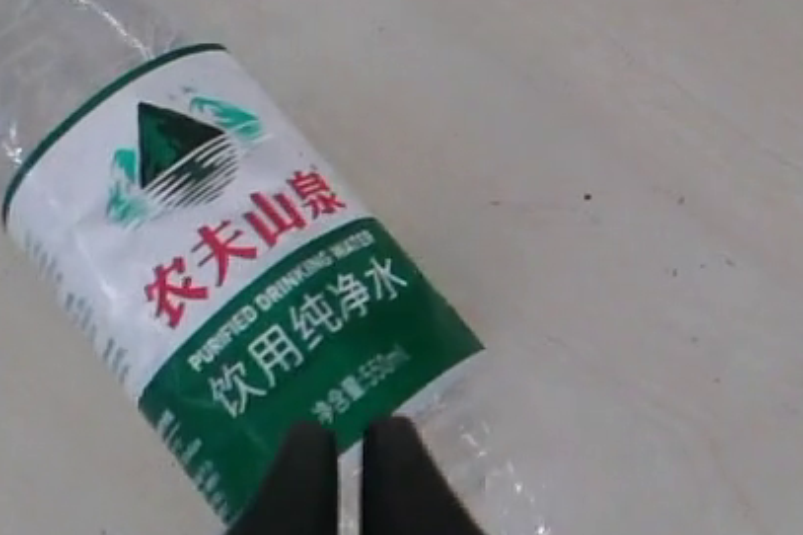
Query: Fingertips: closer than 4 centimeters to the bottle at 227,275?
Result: no
